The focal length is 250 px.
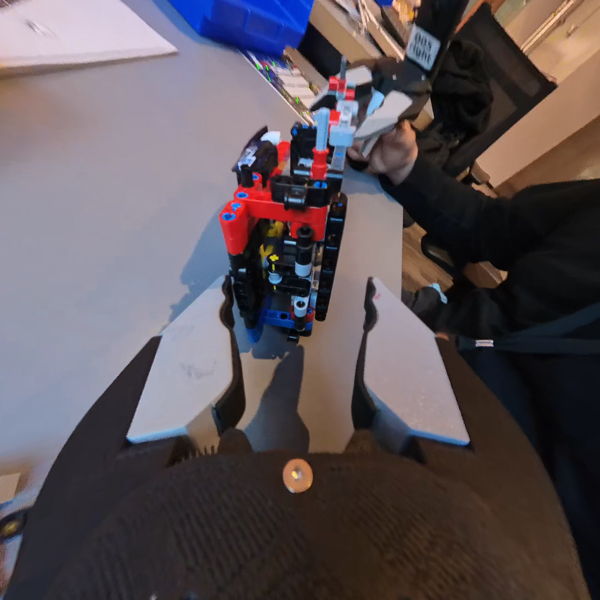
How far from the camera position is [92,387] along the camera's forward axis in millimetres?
120

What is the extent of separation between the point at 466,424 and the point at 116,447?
0.275 feet

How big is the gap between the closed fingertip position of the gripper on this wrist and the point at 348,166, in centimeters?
32.5

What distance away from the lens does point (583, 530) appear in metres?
0.18

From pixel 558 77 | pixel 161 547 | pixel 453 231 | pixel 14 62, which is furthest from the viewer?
pixel 558 77

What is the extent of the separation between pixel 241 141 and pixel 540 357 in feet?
1.27

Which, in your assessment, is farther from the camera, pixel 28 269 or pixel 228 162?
pixel 228 162

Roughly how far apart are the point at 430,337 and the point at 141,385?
0.09m

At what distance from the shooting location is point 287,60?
471mm

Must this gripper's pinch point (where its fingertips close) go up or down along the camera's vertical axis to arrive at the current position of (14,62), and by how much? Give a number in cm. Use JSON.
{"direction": "up", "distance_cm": 14.5}

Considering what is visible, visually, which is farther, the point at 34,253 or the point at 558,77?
the point at 558,77

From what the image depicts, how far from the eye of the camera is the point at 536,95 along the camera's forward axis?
1.02 meters

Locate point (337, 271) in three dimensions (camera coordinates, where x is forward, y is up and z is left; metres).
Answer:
(0.260, 0.030, -0.039)

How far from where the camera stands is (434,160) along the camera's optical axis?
99.9 cm

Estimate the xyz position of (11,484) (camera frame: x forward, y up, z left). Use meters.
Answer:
(0.090, -0.066, 0.104)

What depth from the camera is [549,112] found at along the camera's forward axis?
3.89 meters

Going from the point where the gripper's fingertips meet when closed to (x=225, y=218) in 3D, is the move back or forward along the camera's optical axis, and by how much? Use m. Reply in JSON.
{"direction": "back", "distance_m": 0.053}

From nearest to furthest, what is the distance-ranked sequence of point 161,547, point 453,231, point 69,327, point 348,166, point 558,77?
point 161,547 < point 69,327 < point 348,166 < point 453,231 < point 558,77

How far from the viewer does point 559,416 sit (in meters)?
0.22

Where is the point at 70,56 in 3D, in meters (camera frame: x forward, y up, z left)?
(0.201, 0.195, 0.183)

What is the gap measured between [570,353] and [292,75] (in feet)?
1.85

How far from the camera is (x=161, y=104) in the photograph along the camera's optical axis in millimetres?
235

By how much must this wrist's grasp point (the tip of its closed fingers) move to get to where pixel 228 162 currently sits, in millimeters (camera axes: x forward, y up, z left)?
(97, 121, 70)

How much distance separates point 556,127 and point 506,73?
4678mm

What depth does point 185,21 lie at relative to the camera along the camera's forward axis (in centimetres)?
33.4

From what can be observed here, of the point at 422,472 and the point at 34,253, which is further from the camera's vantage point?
the point at 34,253

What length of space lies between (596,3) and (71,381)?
7568 millimetres
